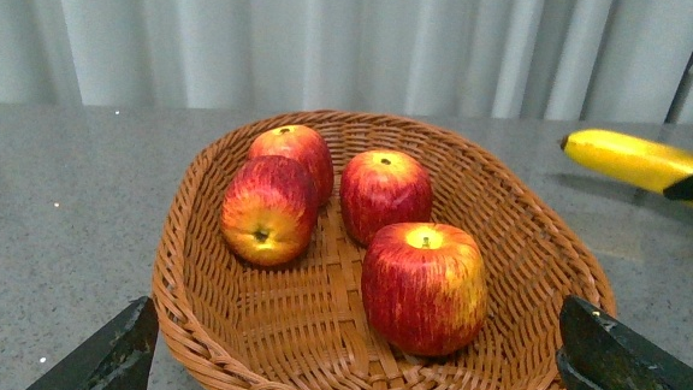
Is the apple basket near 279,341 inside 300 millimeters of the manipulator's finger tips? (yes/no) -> yes
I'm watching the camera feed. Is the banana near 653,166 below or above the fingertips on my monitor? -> above
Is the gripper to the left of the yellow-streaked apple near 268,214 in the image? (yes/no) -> no
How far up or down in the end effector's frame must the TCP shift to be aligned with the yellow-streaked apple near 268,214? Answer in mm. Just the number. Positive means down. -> 90
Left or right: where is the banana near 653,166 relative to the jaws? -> right
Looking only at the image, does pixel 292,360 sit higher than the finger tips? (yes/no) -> no
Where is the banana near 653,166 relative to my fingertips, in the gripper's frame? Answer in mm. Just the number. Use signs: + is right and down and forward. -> (297, 112, 301)
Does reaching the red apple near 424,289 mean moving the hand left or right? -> right
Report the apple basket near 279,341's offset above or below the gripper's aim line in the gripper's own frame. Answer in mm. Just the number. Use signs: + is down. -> 138
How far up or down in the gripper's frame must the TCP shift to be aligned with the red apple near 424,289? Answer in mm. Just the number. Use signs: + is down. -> 85
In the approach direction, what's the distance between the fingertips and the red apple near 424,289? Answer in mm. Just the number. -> 105
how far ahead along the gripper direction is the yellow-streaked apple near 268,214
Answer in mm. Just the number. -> 185
